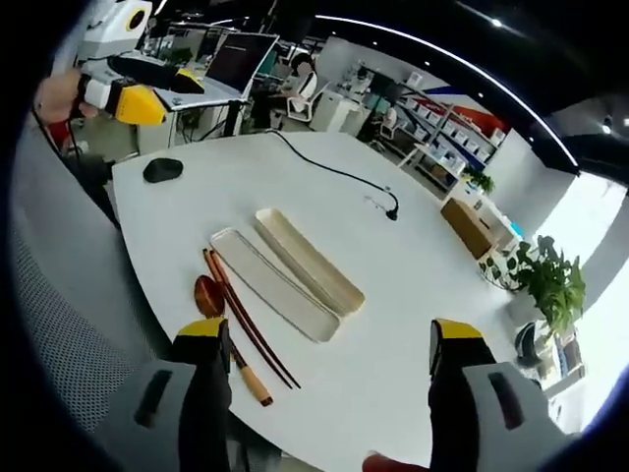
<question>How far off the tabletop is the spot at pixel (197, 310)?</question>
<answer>0.000m</answer>
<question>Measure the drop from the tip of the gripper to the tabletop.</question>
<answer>0.161m</answer>
